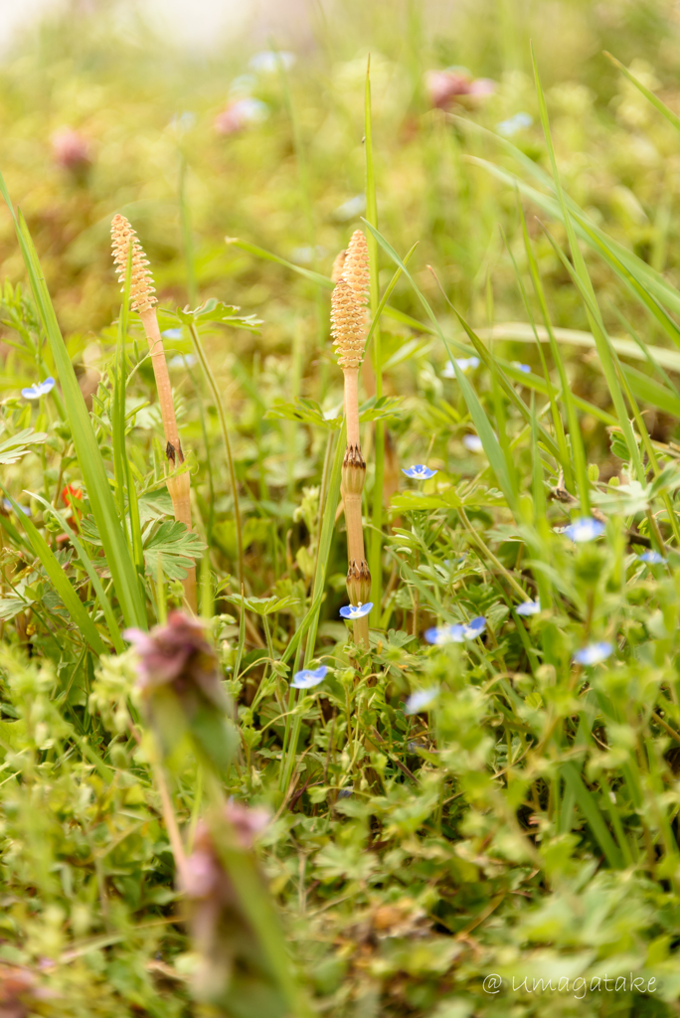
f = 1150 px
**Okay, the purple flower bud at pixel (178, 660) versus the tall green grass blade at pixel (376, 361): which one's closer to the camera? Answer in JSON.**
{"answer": "purple flower bud"}

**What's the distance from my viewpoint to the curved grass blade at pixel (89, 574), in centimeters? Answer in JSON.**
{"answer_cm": 40.2}

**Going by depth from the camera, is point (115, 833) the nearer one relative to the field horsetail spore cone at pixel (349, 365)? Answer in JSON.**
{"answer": true}

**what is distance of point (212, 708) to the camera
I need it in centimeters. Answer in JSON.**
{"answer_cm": 30.7}

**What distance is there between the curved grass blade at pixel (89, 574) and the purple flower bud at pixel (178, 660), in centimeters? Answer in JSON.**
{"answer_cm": 10.7}

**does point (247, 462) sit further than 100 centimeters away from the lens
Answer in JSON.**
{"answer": false}

